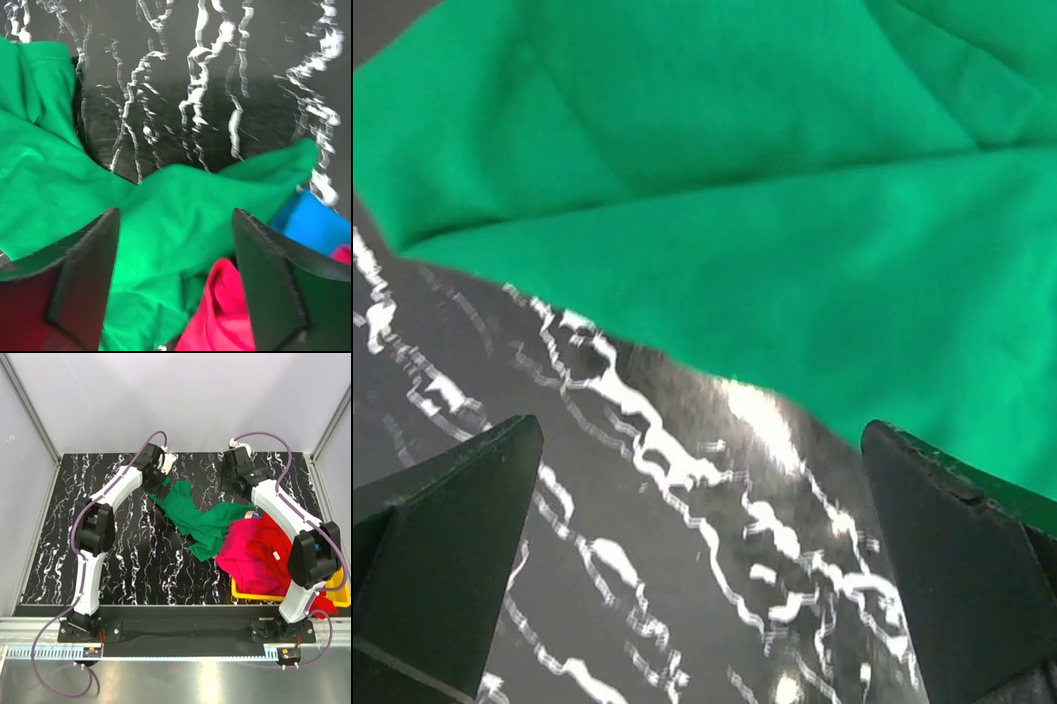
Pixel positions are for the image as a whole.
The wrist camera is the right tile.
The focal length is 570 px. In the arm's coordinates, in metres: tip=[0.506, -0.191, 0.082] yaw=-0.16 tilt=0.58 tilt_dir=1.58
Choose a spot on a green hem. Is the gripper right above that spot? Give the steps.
Green hem: at (824, 219)
Where the gripper would land: (715, 382)
Offset right in the picture ~ 0.030 m
Offset up in the picture ~ 0.052 m
Picture right, in the arm's axes = (cos(yaw), sin(yaw)) = (cos(-0.16), sin(-0.16)) = (0.987, -0.159)
Picture up, in the arm's axes = (-sin(yaw), cos(yaw)) = (0.159, 0.987)
Move = offset right * picture right + offset up * picture up = 0.030 * (0.987, -0.159) + 0.052 * (0.159, 0.987) = (0.038, 0.047) m
Goal = tip + move = (0.506, -0.191) + (0.038, 0.047) = (0.544, -0.144) m
Length of the move = sqrt(0.038**2 + 0.047**2) = 0.060 m
Lined up (within 0.02 m)? 0.060 >= 0.02, so no
